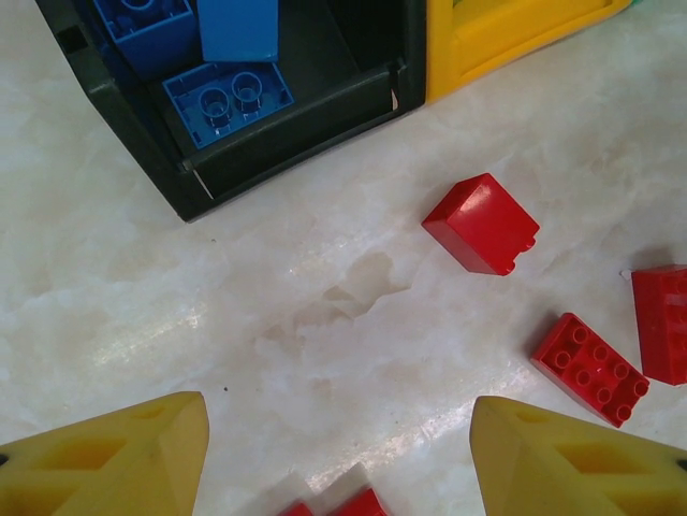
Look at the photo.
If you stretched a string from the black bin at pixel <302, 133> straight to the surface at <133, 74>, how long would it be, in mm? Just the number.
73
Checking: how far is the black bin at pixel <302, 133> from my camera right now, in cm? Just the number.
17.6
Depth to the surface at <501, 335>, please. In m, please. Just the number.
0.235
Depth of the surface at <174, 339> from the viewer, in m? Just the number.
0.206
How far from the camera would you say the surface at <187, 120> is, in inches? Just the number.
7.2
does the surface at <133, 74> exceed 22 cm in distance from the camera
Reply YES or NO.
NO
